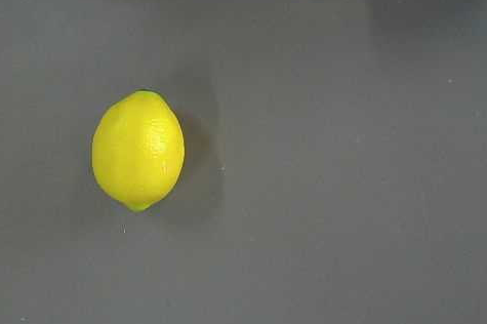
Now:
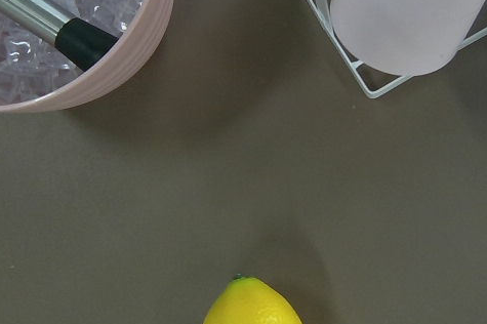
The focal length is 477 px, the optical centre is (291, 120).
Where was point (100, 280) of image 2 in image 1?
[39, 68]
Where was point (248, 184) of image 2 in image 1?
[180, 29]
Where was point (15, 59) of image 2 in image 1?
out of view
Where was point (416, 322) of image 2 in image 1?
[273, 170]
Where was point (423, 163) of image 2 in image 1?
[323, 55]
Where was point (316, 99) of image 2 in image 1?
out of view
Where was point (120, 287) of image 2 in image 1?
[53, 78]
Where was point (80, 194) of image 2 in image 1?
out of view
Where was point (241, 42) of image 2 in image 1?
out of view
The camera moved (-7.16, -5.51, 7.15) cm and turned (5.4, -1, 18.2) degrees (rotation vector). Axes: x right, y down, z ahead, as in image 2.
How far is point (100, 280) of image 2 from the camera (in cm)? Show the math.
In image 1: (39, 68)
Lens distortion: small
With the camera's turn undone = (39, 68) rotated by (-5.4, 1, -18.2) degrees = (52, 192)
Parallax in y = 192 - 280 = -88 px
Pixels from centre = 192 - 120 = 72 px
Depth = (focal length * move down - pixels from centre * move ahead) / parallax = (477 * (-5.51) - 72 * 7.15) / (-88) = (-2628.27 - 514.8) / (-88) = -3143.07 / (-88) = 35.7 cm
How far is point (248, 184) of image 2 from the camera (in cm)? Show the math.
In image 1: (180, 29)
Lens distortion: small
With the camera's turn undone = (180, 29) rotated by (-5.4, 1, -18.2) degrees = (174, 112)
Parallax in x = 174 - 248 = -74 px
Pixels from centre = 174 - 291 = -117 px
Depth = (focal length * move right - pixels from centre * move ahead) / parallax = (477 * (-7.16) - (-117) * 7.15) / (-74) = (-3415.32 - (-836.55)) / (-74) = -2578.77 / (-74) = 34.8 cm
